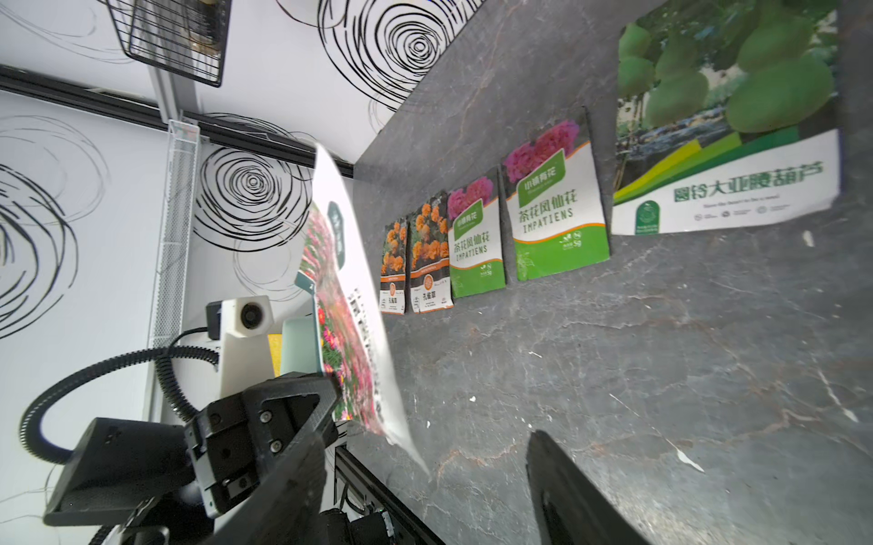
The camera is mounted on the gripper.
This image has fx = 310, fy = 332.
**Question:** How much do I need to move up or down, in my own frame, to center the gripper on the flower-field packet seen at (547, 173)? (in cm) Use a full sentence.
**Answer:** In the gripper's frame, the flower-field packet seen at (547, 173) sits relative to its pointing line, up or down, at 3.1cm up.

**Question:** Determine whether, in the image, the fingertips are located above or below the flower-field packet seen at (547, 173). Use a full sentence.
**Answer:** In the image, the fingertips are below the flower-field packet seen at (547, 173).

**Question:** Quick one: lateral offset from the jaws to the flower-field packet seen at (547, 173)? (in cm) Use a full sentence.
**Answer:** The lateral move that lines the hand up with the flower-field packet seen at (547, 173) is 12.4cm right.

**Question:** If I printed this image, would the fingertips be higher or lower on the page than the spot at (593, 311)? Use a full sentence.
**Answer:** In the image, the fingertips appear lower than the spot at (593, 311).

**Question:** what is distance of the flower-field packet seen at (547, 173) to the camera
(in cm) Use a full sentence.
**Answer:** In camera coordinates, the flower-field packet seen at (547, 173) has a depth of 32.2cm.

